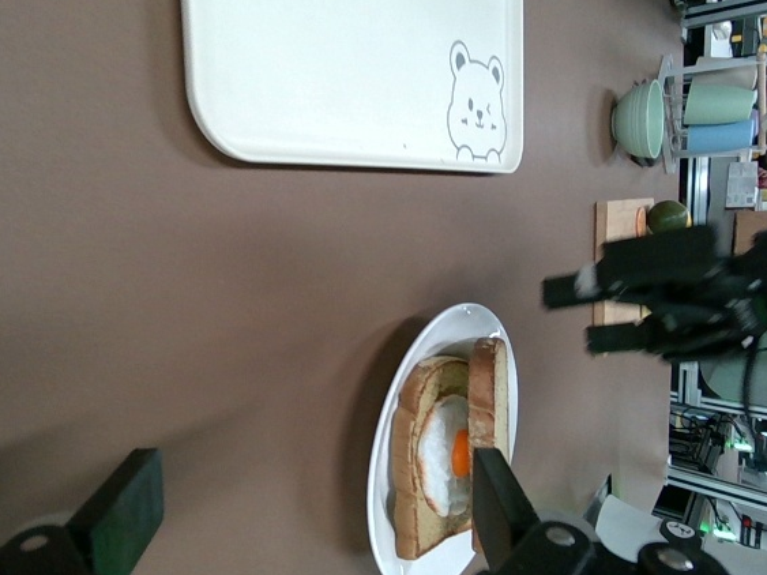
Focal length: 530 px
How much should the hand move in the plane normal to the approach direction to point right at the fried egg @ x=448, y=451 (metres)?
The gripper should go 0.083 metres right and 0.100 metres down.
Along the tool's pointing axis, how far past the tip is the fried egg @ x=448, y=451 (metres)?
0.222 metres in the pointing direction.
